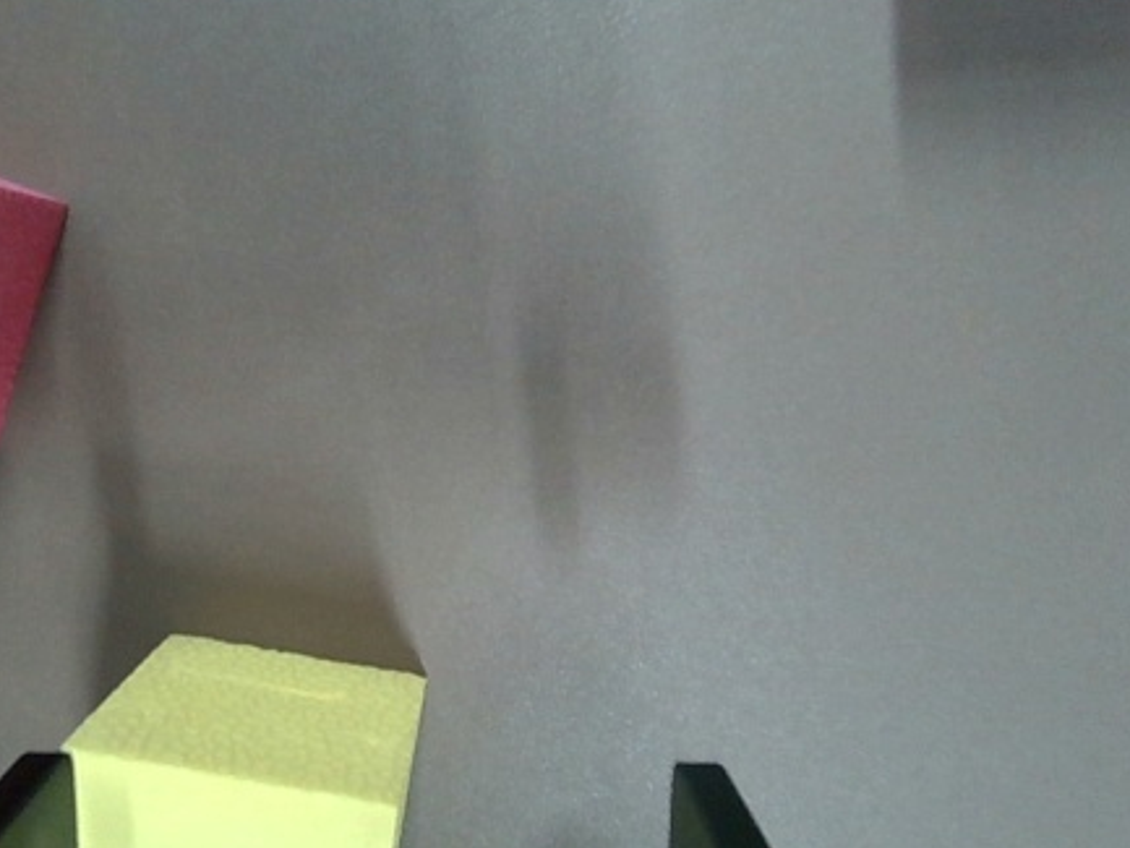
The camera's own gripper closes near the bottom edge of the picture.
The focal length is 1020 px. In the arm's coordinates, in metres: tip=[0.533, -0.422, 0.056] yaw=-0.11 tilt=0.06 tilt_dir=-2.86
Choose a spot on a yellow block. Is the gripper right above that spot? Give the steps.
Yellow block: pixel (241, 771)
Going straight down, the gripper lands at: (377, 806)
Gap right in the picture: about -0.023 m
Gap up in the picture: about 0.006 m
Picture right, in the arm's axes = (cos(yaw), sin(yaw)) = (cos(-0.11), sin(-0.11)) = (0.994, -0.110)
Picture up, in the arm's axes = (-sin(yaw), cos(yaw)) = (0.110, 0.994)
Move = gap right * picture right + gap up * picture up = -0.023 * (0.994, -0.110) + 0.006 * (0.110, 0.994) = (-0.022, 0.008) m
Goal = tip + move = (0.533, -0.422) + (-0.022, 0.008) = (0.511, -0.414) m
Length of the move = sqrt((-0.022)^2 + 0.008^2) = 0.023 m
Lined up (within 0.02 m)? 0.023 >= 0.02, so no
